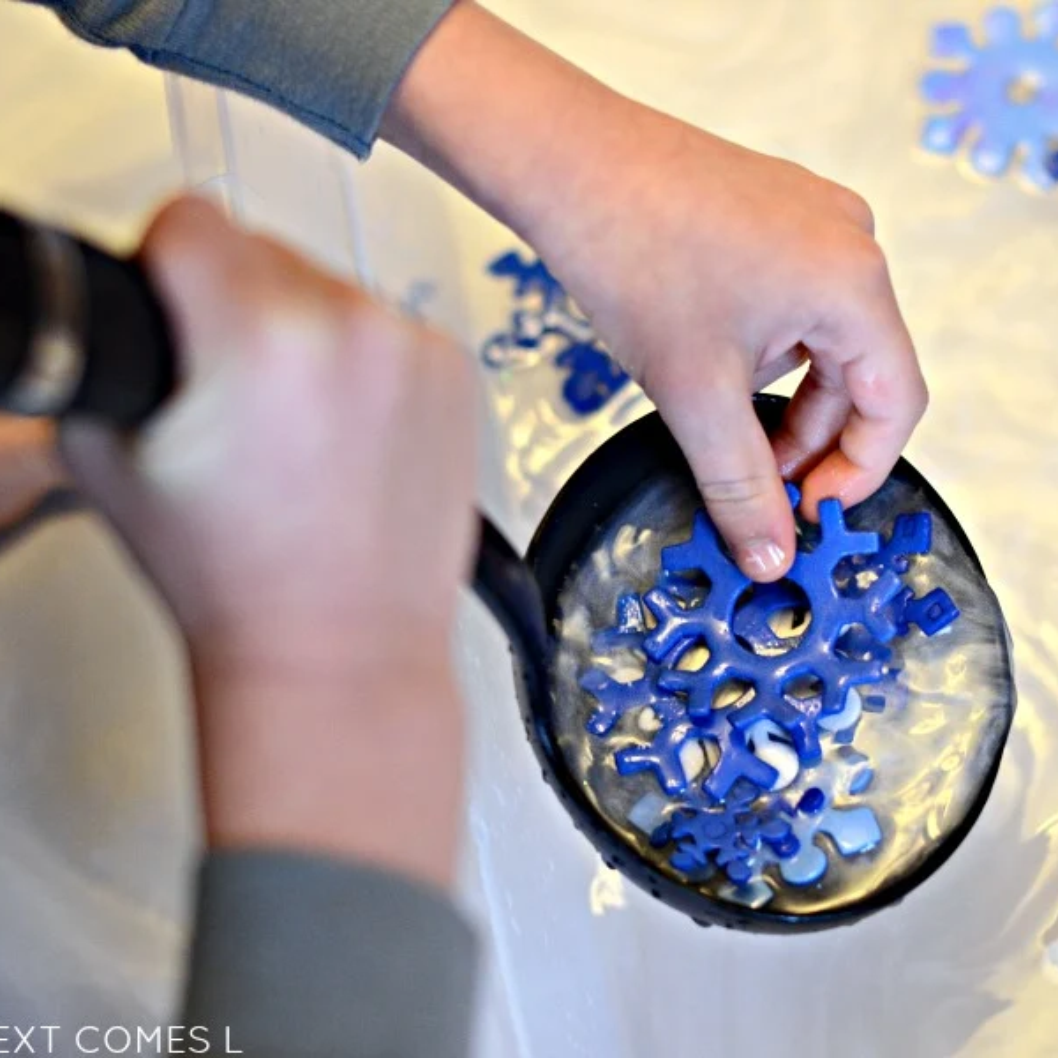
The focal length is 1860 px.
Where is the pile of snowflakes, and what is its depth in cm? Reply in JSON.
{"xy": [760, 699], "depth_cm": 34.1}
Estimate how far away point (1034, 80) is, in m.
0.449
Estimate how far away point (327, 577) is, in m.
0.261
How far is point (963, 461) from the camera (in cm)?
41.9
